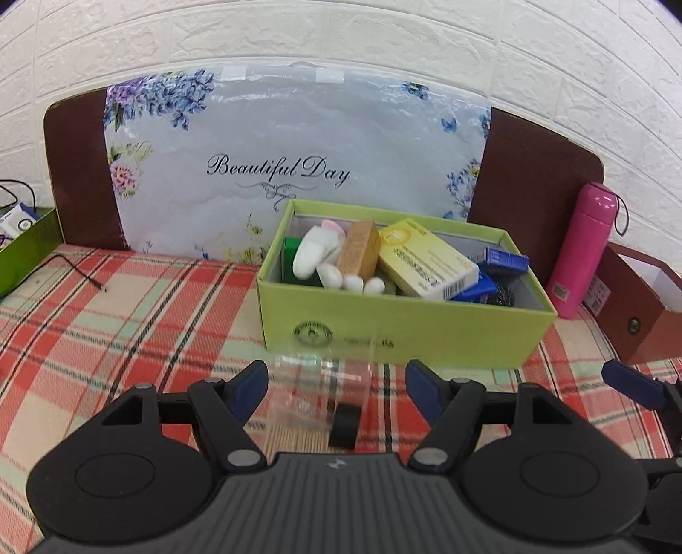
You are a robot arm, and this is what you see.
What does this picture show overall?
A robot gripper faces a cloth-covered table holding a green box filled with assorted small items, with a pink bottle and a brown box to the right and a white brick-patterned wall behind.
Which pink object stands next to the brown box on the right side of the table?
Bottle
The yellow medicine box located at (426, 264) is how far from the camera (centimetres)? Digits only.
29.0
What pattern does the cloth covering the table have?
The cloth has a plaid pattern with red, white, green and black lines.
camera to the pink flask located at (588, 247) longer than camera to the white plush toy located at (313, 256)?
Yes
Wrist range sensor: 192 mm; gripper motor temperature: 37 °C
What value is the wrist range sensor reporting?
The wrist range sensor is reporting 192 mm.
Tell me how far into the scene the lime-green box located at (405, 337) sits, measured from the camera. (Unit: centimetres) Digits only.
27.6
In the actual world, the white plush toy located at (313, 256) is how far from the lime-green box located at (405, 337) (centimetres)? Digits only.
10.8
